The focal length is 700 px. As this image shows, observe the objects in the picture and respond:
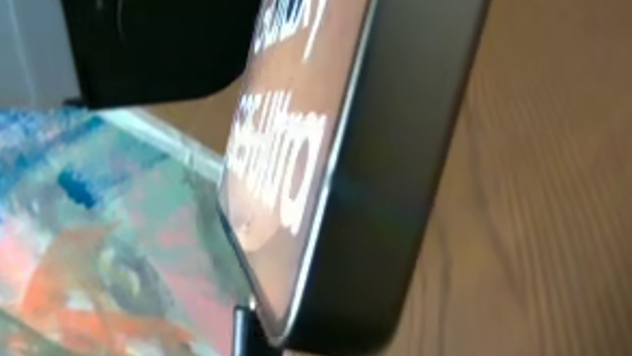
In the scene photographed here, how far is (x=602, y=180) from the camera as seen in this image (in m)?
0.391

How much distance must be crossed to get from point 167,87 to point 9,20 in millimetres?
60

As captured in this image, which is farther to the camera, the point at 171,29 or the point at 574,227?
the point at 574,227

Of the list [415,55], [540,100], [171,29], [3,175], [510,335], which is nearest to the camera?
[415,55]

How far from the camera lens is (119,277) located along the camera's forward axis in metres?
0.973

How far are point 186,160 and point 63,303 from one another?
0.332 metres

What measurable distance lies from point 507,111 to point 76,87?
15.10 inches

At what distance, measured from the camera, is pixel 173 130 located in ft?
2.773

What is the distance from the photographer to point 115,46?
0.223 meters

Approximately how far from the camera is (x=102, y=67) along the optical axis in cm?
22.5

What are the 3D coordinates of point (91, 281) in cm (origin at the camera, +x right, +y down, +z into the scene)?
(-32.7, 15.0, 98.2)

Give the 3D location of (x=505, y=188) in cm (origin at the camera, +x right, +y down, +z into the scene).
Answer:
(12.2, 0.8, 47.7)

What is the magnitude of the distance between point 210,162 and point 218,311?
0.805ft

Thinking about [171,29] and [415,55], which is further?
[171,29]

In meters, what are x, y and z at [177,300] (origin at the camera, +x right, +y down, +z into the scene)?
(-0.200, 0.177, 0.986)

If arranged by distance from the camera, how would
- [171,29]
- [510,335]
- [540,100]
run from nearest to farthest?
[171,29], [510,335], [540,100]

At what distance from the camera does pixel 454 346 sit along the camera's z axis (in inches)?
16.62

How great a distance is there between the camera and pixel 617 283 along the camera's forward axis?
33.3cm

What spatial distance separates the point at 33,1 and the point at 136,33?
3.6 cm

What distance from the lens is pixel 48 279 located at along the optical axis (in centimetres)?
98.8

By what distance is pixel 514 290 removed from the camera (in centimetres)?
40.1

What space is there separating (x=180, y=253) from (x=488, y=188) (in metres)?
0.548

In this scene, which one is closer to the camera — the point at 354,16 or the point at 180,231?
the point at 354,16
